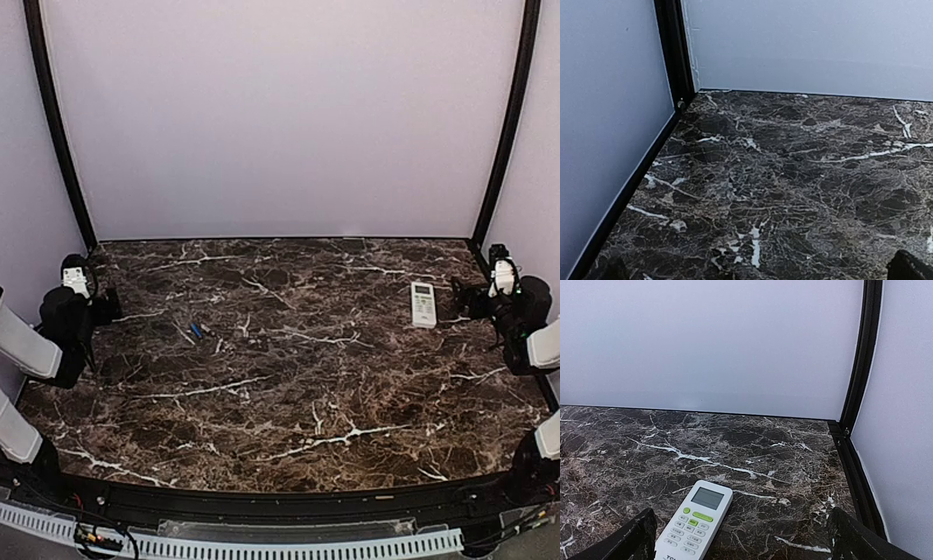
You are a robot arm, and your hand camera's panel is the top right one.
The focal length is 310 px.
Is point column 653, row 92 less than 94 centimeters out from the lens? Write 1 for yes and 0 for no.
1

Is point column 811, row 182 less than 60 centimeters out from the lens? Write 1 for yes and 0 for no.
1

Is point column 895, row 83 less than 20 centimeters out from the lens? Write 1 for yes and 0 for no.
0

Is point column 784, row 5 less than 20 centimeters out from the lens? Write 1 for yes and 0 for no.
0

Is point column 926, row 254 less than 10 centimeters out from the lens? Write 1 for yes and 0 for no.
0

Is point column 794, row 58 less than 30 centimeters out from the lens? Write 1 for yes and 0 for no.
0

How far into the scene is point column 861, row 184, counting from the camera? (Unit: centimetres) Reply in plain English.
The depth of point column 861, row 184 is 28.5 centimeters.

